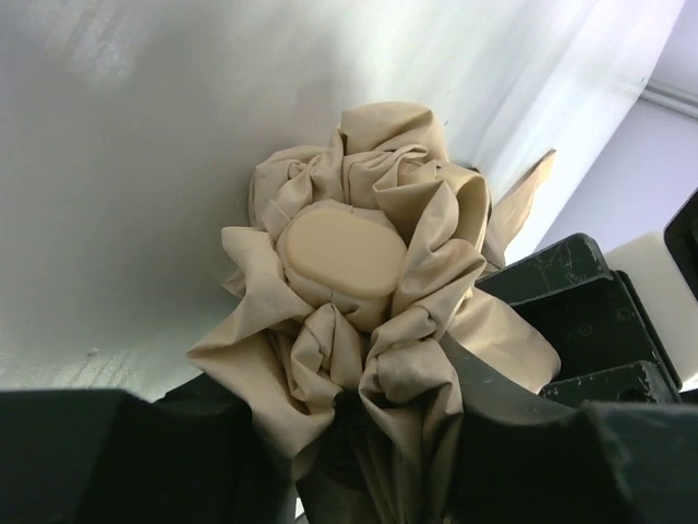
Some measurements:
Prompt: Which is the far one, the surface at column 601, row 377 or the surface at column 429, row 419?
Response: The surface at column 601, row 377 is farther.

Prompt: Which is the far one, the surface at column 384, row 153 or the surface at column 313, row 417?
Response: The surface at column 384, row 153 is farther.

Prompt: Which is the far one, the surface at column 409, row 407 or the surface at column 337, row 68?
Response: The surface at column 337, row 68 is farther.

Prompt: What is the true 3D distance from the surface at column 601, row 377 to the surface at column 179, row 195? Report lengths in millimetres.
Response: It's about 144 mm.

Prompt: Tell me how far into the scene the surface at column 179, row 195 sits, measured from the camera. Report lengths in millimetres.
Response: 88 mm, roughly.

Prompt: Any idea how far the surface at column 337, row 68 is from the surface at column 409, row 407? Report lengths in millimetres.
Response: About 80 mm, straight-line.

